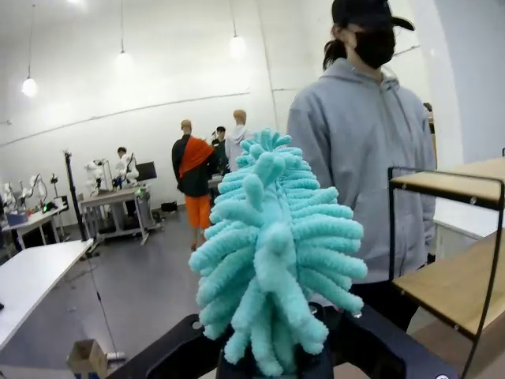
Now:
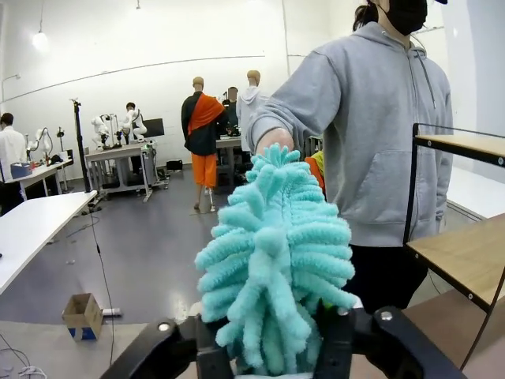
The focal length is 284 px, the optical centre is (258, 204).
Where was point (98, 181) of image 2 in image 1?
[94, 226]
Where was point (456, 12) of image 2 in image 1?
[431, 32]
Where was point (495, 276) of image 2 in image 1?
[479, 305]
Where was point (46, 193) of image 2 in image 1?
[44, 241]
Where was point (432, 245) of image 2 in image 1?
[417, 280]
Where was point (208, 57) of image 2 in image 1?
[195, 97]
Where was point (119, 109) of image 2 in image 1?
[111, 154]
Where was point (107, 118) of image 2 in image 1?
[99, 163]
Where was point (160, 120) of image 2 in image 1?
[152, 163]
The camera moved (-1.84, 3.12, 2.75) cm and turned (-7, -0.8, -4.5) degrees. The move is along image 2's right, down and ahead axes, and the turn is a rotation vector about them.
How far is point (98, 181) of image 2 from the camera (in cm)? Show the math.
In image 1: (94, 226)
Lens distortion: too large to triangulate
Depth ~ 469.8 cm
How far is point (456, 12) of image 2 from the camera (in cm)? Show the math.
In image 1: (431, 32)
Lens distortion: too large to triangulate
Depth ~ 129.1 cm
